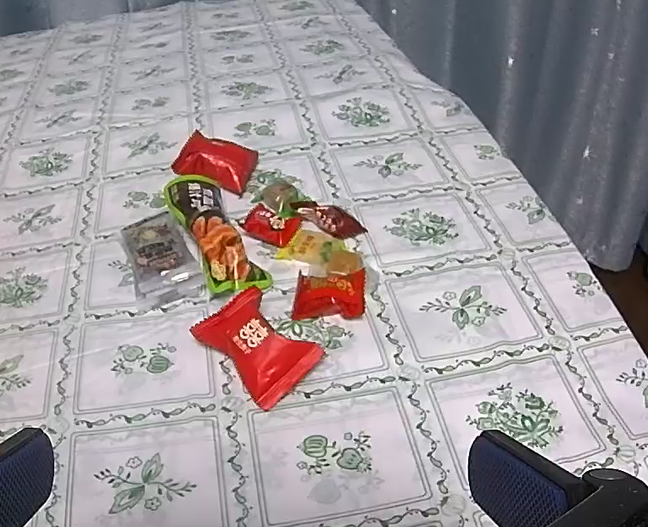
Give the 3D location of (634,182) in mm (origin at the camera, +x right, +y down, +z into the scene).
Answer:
(749, -198, 1390)

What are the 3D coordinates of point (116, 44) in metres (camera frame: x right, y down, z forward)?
(-0.276, -0.300, 0.794)

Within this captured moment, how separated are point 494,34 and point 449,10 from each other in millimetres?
96

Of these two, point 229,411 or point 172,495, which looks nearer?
point 172,495

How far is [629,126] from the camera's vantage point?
1.317 m

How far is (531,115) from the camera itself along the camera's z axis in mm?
1286

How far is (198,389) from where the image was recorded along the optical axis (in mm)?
361

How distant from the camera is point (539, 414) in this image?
0.339 metres

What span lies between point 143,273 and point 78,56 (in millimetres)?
495

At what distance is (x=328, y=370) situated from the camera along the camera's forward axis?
37.1 centimetres

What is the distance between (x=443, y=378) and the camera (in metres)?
0.363

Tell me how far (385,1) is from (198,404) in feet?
3.083

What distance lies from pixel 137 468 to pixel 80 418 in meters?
0.052

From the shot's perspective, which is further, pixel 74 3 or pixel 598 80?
pixel 598 80

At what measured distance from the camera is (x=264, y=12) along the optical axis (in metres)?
0.854

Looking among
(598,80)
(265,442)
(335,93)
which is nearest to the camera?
(265,442)

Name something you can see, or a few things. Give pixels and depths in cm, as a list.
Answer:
- snacks (222, 246): 42.8 cm

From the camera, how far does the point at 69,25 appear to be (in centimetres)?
88.2
